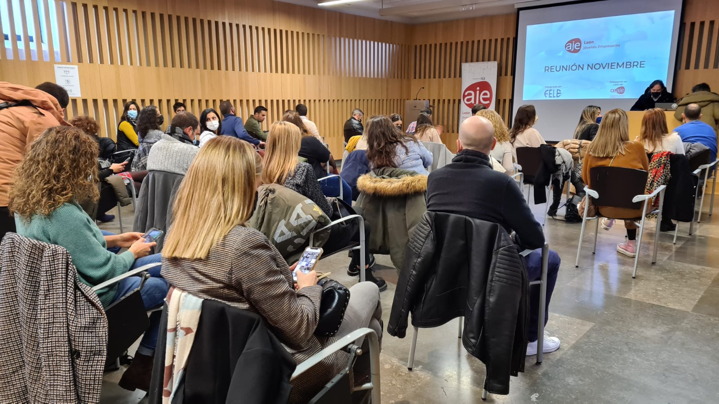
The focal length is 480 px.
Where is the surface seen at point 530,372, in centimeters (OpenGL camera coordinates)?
(90, -90, -253)

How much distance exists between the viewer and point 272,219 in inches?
101

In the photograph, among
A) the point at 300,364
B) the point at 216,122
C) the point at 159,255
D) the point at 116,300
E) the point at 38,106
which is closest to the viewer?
the point at 300,364

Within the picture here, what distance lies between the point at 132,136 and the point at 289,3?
188 inches

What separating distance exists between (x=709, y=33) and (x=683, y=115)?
412cm

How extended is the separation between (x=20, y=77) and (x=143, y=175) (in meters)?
3.48

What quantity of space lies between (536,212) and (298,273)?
4.89m

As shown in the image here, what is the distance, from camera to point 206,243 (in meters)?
1.38

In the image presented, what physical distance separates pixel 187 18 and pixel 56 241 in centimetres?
761

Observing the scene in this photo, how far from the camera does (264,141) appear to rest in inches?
317

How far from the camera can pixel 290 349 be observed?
4.96ft

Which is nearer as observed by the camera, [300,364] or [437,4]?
[300,364]

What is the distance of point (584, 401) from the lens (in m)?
2.28

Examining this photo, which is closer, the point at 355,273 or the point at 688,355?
the point at 688,355

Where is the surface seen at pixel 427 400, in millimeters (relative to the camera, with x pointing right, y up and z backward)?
(327, -954, -2318)

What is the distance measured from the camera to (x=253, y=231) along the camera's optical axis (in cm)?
142

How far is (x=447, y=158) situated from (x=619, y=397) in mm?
3396

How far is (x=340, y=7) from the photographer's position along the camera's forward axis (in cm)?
1069

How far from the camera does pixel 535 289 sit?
253cm

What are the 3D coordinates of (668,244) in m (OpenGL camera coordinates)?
(3.02, -0.41, -4.71)

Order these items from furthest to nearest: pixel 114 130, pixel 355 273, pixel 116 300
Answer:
1. pixel 114 130
2. pixel 355 273
3. pixel 116 300

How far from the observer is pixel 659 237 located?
492 centimetres

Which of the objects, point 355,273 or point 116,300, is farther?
point 355,273
